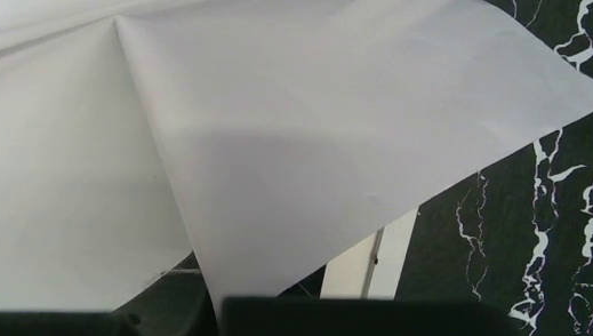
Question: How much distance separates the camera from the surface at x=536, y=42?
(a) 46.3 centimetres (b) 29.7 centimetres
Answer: (b)

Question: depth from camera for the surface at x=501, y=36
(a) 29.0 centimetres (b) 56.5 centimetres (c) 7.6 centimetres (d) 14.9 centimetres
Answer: (a)

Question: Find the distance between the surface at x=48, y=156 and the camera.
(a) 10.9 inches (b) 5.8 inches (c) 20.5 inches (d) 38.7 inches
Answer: (a)

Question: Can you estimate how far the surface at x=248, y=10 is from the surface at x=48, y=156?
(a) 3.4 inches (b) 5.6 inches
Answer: (b)

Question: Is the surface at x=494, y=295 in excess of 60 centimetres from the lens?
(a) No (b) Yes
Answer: (a)

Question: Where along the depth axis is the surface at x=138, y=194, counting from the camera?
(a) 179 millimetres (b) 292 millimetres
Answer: (b)

